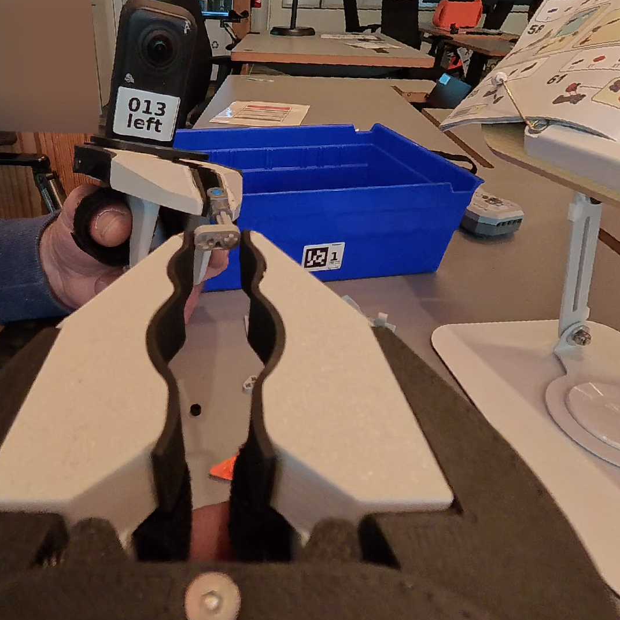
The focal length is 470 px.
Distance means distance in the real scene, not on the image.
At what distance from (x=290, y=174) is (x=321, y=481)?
558mm

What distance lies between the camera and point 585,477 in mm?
320

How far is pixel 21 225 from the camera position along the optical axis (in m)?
0.32

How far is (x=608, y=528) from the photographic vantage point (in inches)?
11.62

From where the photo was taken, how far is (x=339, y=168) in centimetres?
61.0

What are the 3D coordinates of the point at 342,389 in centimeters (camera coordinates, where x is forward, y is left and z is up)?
(8.4, -0.5, -1.3)

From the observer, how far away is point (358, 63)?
5.624 ft

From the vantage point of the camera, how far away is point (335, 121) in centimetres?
115.4

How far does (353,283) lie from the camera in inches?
18.80

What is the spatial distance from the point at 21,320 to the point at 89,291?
97mm

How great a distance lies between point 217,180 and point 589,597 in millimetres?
159

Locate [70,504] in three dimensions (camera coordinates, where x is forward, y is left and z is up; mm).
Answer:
(59, 32, -26)

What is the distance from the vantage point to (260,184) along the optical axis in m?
0.58

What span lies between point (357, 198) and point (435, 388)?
346 millimetres

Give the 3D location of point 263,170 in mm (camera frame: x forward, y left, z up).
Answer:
(574, 60, 177)

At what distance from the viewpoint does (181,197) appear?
6.48 inches
